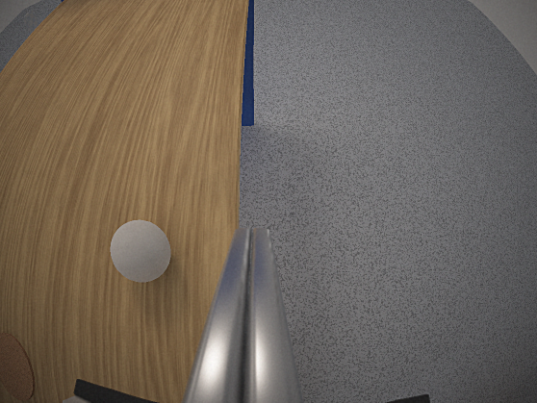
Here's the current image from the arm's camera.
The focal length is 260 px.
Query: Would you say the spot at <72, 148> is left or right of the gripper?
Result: left
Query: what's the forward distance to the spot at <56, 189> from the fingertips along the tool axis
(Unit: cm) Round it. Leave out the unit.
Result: 12
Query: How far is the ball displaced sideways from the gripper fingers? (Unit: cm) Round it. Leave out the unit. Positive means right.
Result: -10
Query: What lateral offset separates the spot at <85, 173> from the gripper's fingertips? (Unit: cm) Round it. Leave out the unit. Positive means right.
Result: -23
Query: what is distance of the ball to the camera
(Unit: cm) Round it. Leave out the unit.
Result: 18
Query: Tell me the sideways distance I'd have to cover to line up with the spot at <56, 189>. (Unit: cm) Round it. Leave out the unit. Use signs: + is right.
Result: -27
